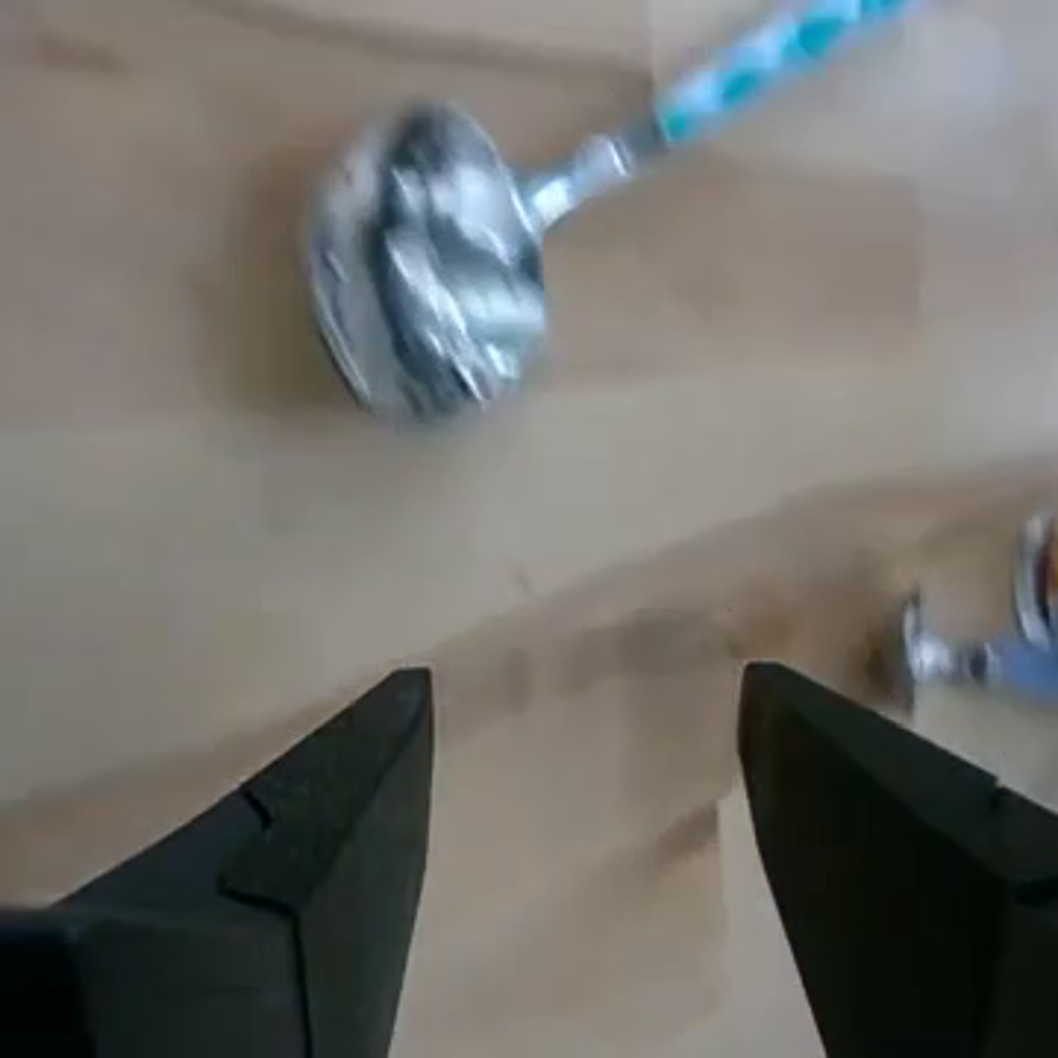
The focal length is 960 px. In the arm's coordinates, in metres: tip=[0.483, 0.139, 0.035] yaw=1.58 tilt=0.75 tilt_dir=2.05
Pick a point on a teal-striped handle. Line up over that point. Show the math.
Teal-striped handle: pixel (768, 69)
Where the gripper would land: (377, 654)
Gap right in the picture ≈ 0.084 m
Gap up in the picture ≈ 0.109 m
Picture right, in the arm's axes = (cos(yaw), sin(yaw)) = (cos(1.58), sin(1.58)) = (-0.009, 1.000)
Picture up, in the arm's axes = (-sin(yaw), cos(yaw)) = (-1.000, -0.009)
Move = gap right × picture right + gap up × picture up = 0.084 × (-0.009, 1.000) + 0.109 × (-1.000, -0.009) = (-0.110, 0.083) m
Goal = tip + move = (0.483, 0.139) + (-0.110, 0.083) = (0.373, 0.222) m
Distance to move = √((-0.110)² + 0.083²) = 0.138 m
Lined up already (within 0.02 m)? 0.138 ≥ 0.02, so no
